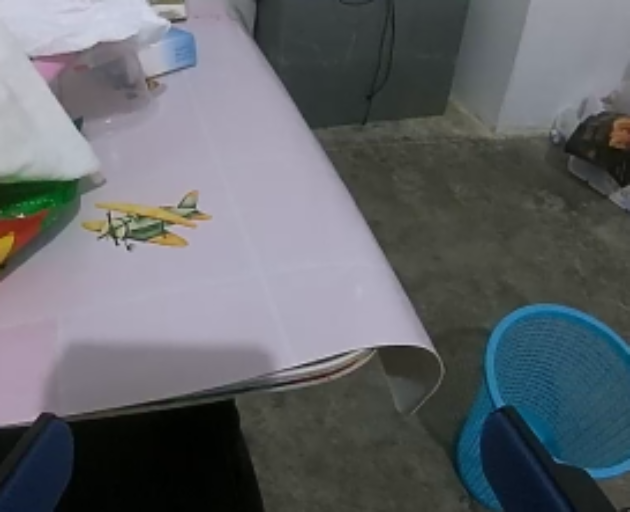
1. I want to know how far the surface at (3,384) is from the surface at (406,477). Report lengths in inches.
23.6 inches
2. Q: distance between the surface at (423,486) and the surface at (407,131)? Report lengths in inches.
39.8 inches
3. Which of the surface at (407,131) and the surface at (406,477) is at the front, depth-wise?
The surface at (406,477)
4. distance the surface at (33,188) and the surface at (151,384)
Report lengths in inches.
5.4 inches
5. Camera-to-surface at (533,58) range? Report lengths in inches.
51.6 inches
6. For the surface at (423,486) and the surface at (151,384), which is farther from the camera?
The surface at (423,486)
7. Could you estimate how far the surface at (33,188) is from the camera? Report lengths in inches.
9.8 inches
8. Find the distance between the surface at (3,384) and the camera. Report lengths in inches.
7.4 inches
